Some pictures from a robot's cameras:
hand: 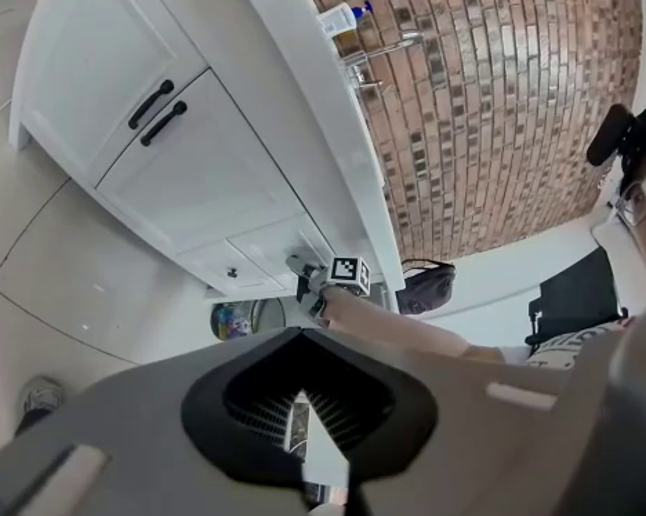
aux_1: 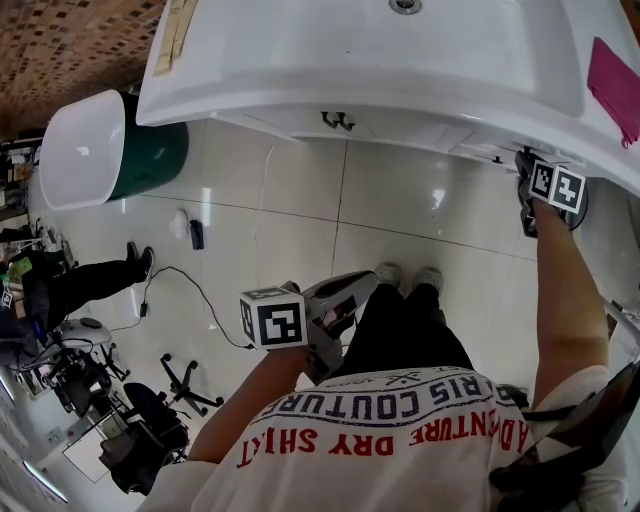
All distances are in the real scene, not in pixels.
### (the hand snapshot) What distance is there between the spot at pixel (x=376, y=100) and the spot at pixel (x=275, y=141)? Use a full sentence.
The 3D distance between the spot at pixel (x=376, y=100) and the spot at pixel (x=275, y=141) comes to 62.8 centimetres.

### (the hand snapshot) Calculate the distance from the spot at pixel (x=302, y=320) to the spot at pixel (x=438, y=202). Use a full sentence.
The spot at pixel (x=302, y=320) and the spot at pixel (x=438, y=202) sit about 101.6 centimetres from each other.

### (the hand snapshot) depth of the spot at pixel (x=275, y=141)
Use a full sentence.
The distance from the camera to the spot at pixel (x=275, y=141) is 30.6 centimetres.

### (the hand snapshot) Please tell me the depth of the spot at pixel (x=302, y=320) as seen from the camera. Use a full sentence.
The depth of the spot at pixel (x=302, y=320) is 107.6 centimetres.

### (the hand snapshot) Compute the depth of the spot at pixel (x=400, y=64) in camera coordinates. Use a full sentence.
The spot at pixel (x=400, y=64) sits 54.2 centimetres from the camera.

